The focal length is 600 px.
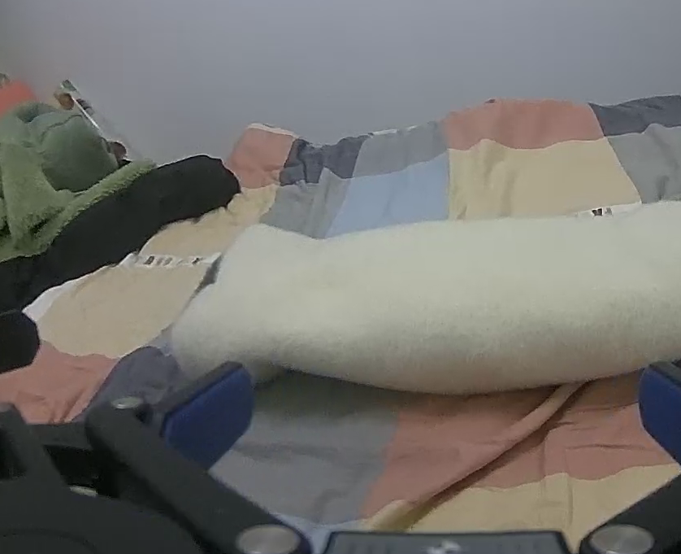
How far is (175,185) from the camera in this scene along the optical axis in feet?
3.17

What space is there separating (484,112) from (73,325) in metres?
0.68

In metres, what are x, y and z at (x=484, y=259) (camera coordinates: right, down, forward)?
(0.107, -0.013, 0.440)

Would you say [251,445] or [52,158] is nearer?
[251,445]

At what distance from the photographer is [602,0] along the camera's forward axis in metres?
1.64

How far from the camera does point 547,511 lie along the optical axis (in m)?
0.33

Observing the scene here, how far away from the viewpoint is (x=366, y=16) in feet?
6.11

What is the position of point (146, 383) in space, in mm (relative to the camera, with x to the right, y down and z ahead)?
(-194, 106, 572)

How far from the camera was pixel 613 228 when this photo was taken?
16.50 inches

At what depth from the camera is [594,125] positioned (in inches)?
32.87

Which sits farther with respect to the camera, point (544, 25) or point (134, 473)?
point (544, 25)

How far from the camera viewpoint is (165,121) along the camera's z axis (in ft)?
7.28

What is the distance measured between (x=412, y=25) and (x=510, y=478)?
1.76 meters

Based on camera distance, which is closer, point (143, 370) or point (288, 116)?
point (143, 370)

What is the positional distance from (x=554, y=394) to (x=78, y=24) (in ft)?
7.66

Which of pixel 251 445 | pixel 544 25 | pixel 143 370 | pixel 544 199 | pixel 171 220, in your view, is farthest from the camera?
pixel 544 25

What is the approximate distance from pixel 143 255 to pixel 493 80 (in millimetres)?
1406

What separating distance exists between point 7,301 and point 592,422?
803 millimetres

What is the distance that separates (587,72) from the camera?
177.2cm

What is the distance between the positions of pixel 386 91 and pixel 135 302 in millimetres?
1443

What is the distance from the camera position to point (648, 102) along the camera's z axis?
0.86m

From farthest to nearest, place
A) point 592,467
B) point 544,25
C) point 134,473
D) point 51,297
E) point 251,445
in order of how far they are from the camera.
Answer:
point 544,25
point 51,297
point 251,445
point 592,467
point 134,473

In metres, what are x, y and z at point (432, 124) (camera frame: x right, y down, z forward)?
(0.148, -0.248, 0.958)
